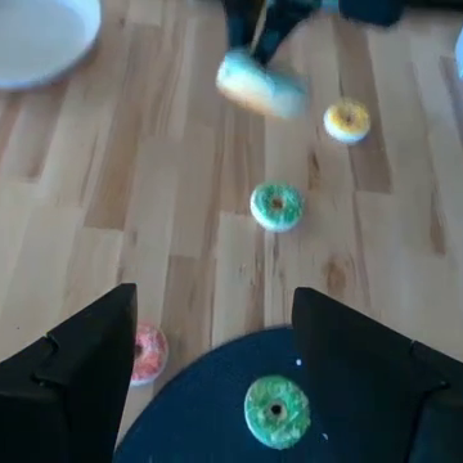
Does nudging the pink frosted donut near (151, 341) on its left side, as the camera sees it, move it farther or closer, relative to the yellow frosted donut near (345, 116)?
closer
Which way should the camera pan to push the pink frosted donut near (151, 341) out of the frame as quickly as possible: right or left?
right
